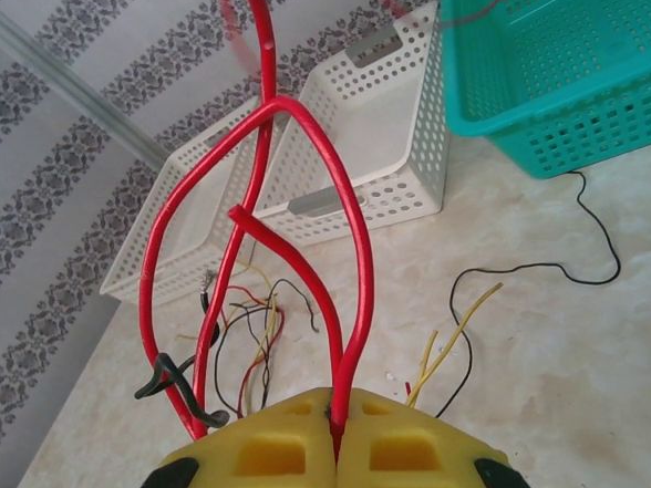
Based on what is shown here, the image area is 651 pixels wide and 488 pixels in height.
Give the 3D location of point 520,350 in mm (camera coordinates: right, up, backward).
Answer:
(139, -76, -305)

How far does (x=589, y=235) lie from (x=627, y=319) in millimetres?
74

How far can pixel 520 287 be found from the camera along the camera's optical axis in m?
0.33

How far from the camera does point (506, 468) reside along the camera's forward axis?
61 millimetres

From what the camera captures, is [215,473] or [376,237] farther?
[376,237]

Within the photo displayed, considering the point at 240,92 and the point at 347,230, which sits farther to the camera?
the point at 240,92

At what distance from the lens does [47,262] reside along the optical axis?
79.2 cm

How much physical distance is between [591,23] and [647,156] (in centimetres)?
20.6

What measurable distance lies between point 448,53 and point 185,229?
0.58 meters

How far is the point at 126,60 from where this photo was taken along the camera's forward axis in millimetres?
808

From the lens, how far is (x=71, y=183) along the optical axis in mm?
852

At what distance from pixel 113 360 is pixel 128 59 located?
1.762 feet

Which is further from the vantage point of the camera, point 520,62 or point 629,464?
point 520,62

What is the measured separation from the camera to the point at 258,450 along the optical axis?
2.83 inches

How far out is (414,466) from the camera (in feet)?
0.24

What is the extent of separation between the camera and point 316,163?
1.995 feet

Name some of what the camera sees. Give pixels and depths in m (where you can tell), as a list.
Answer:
- looped red cable [359,252]
- teal basket [579,63]: 0.427 m

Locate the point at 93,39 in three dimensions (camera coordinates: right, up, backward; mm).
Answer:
(-417, 368, -786)
